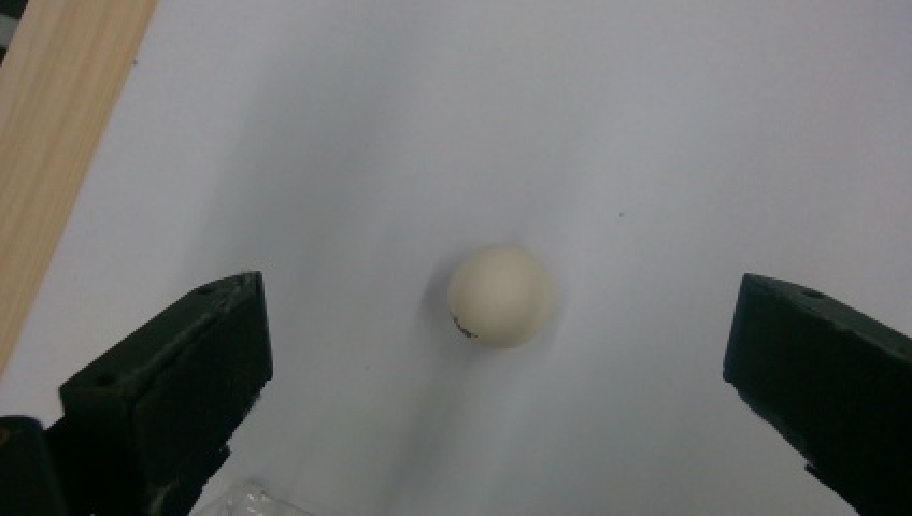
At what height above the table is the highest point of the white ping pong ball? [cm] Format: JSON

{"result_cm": 4.0}

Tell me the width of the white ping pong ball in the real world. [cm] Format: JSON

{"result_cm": 3.8}

